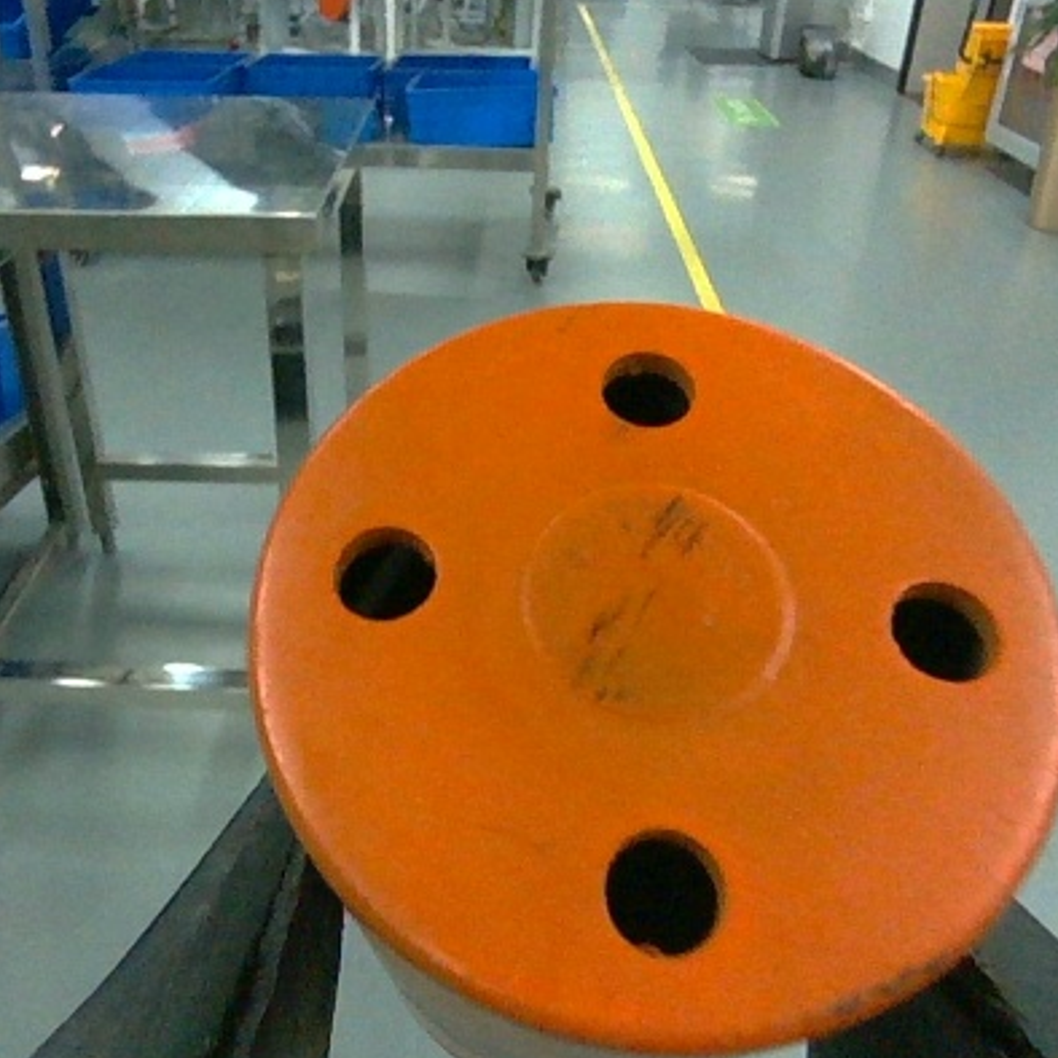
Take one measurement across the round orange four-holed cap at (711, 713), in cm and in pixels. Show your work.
Physical size ≈ 4.9 cm
Opposite edges: (303, 468), (1010, 893)
Apparent size = √((1010 − 303)² + (893 − 468)²) = 825 px
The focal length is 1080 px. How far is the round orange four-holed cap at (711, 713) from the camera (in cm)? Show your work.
Distance from the camera = focal length × physical size / apparent size = 1080 × 4.9 / 825 = 6.4 cm
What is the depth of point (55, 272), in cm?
165.1
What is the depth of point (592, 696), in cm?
6.5
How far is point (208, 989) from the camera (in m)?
0.07
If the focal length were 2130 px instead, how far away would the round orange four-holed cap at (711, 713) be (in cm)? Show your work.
Distance from the camera = focal length × physical size / apparent size = 2130 × 4.9 / 825 = 12.7 cm
